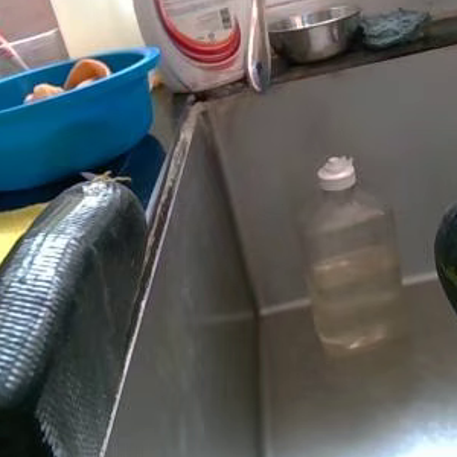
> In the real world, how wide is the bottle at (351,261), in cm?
7.7cm
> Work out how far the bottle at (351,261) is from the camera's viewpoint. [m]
0.495m
